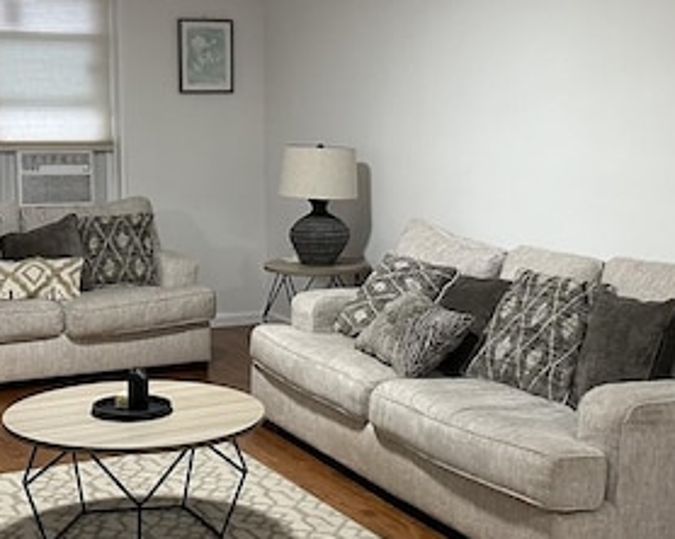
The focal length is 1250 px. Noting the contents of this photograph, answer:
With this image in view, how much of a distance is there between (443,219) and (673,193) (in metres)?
1.70

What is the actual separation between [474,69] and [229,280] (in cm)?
281

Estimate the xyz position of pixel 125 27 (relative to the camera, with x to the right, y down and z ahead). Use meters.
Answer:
(-1.25, -1.43, 7.47)

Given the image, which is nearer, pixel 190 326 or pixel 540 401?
pixel 540 401

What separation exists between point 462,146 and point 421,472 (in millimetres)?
2075

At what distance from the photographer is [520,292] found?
4.64 metres

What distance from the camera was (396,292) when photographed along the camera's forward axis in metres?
5.26

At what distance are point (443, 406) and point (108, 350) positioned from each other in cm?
280

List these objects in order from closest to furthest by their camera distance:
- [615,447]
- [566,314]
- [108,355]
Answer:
[615,447], [566,314], [108,355]

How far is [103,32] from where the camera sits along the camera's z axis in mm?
7535

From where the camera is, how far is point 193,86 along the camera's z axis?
7.71m

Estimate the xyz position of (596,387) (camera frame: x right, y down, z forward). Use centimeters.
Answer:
(84, 38, 401)

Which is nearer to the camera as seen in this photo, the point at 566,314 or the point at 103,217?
the point at 566,314

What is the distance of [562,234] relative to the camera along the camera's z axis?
517 cm

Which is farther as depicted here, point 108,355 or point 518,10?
point 108,355

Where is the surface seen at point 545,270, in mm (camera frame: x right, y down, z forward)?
(807, 4, 4812)

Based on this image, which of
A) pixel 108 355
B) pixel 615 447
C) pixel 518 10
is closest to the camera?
pixel 615 447

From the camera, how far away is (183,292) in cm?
666

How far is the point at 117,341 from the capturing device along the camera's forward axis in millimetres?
6500

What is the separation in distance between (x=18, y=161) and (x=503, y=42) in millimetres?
3251

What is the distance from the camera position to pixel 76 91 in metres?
7.50

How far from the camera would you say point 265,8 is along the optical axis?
786 centimetres

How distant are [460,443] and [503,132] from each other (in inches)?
79.4
